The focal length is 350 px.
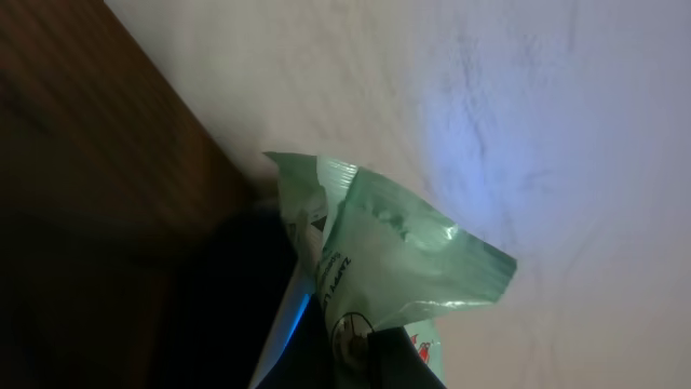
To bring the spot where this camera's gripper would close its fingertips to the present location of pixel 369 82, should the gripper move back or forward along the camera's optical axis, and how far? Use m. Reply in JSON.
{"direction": "forward", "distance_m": 0.064}

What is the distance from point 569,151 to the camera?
0.165 m

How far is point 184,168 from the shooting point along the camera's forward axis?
0.593 ft

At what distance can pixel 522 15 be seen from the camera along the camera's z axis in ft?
0.424

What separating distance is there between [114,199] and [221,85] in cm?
7.3

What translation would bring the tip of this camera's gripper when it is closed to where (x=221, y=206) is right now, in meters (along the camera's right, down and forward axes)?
(-0.069, -0.027, 0.106)

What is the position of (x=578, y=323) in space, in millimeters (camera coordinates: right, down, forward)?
(180, 99, 264)

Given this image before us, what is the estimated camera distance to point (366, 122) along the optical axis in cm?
17.4

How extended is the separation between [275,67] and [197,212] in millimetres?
85

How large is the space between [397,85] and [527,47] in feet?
0.174

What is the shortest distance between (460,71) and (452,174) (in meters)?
0.057

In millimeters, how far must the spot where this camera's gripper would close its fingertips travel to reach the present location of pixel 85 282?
103

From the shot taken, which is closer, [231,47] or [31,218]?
[31,218]

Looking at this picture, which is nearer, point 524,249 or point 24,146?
point 24,146

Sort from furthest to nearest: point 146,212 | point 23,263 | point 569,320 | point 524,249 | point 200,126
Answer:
point 569,320
point 524,249
point 200,126
point 146,212
point 23,263

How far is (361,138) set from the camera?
18.2 centimetres

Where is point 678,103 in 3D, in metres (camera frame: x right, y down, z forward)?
(0.136, -0.036, 0.140)

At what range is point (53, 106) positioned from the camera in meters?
0.131

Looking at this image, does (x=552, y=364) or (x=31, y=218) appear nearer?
(x=31, y=218)

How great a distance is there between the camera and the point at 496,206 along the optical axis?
0.197 metres

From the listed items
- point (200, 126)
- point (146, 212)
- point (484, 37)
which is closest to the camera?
point (484, 37)

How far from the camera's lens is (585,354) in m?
0.296

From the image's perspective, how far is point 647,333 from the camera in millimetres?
256

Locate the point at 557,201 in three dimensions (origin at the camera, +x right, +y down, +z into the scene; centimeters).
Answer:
(11.5, 0.5, 18.6)

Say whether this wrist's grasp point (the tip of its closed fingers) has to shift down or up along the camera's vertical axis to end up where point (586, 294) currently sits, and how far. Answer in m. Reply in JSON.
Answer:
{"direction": "down", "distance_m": 0.034}

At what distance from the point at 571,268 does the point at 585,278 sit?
0.015m

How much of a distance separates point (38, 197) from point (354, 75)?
130mm
